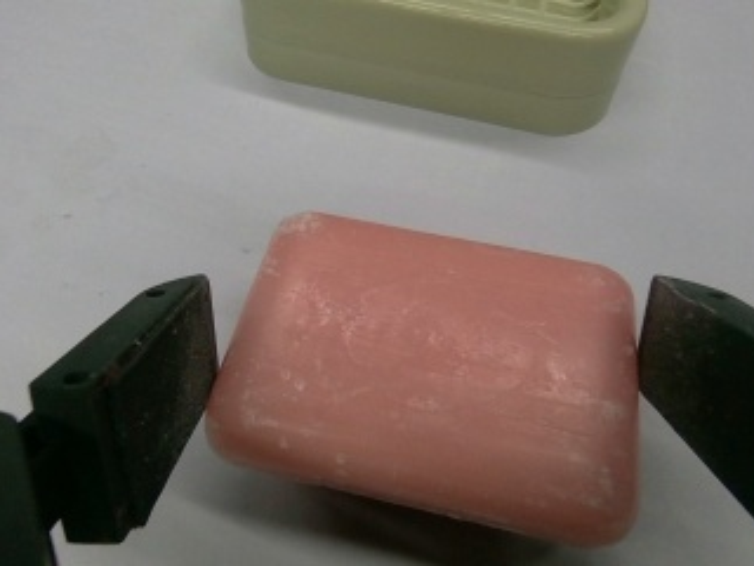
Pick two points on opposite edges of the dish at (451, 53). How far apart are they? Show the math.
Actual span ~ 11.3 cm
Edges: (258, 68), (623, 68)
Span in pixels = 623 - 258 = 365 px
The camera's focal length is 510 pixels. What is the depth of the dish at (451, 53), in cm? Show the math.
Distance from the camera = focal length * actual span / span in pixels = 510 * 11.3 / 365 = 15.8 cm
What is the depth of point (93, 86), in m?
0.170
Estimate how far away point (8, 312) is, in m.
0.129
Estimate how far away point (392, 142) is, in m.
0.157
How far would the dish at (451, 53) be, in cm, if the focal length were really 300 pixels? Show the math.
Distance from the camera = focal length * actual span / span in pixels = 300 * 11.3 / 365 = 9.3 cm
